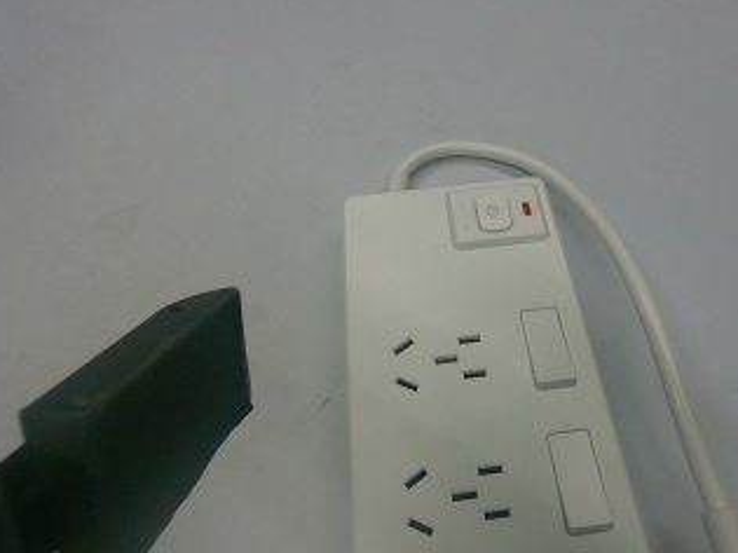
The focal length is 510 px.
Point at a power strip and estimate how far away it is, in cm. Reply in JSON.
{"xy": [490, 474], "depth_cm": 15.8}
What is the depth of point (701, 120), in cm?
26.7
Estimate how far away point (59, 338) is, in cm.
20.6
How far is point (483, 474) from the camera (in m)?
0.158
